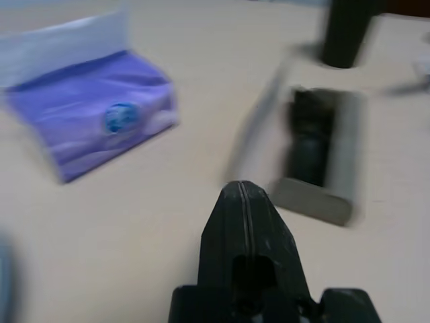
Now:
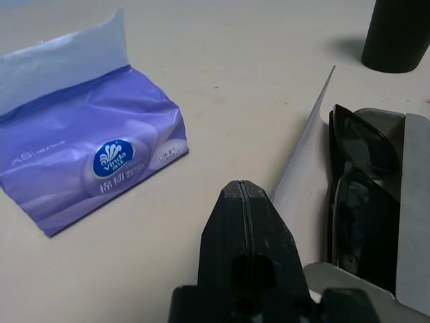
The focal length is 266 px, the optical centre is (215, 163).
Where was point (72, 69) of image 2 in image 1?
[86, 47]
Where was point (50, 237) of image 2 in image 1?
[64, 184]
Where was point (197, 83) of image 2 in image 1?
[180, 76]
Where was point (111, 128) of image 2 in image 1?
[117, 95]
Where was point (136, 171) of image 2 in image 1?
[136, 132]
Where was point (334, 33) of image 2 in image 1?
[295, 40]
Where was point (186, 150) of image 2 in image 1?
[177, 120]
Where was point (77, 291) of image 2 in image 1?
[93, 218]
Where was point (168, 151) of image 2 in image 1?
[162, 119]
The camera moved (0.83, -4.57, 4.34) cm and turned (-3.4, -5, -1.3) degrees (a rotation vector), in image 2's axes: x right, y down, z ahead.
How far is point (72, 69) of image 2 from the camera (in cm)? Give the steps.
In image 1: (86, 47)
Lens distortion: small
Without the rotation = (86, 47) rotated by (3.4, 5, 1.3) degrees = (113, 30)
Parallax in x = 113 - 72 = 41 px
Pixels from centre = 113 - 215 = -102 px
Depth = (focal length · move right - pixels from centre · move ahead) / parallax = (266 · 0.83 - (-102) · 4.34) / 41 = (220.78 - (-442.68)) / 41 = 663.46 / 41 = 16.2 cm
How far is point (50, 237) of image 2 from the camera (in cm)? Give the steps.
In image 1: (64, 184)
Lens distortion: small
Without the rotation = (64, 184) rotated by (3.4, 5, 1.3) degrees = (93, 165)
Parallax in y = 165 - 237 = -72 px
Pixels from centre = 165 - 163 = 2 px
Depth = (focal length · move down - pixels from centre · move ahead) / parallax = (266 · (-4.57) - 2 · 4.34) / (-72) = (-1215.62 - 8.68) / (-72) = -1224.3 / (-72) = 17.0 cm
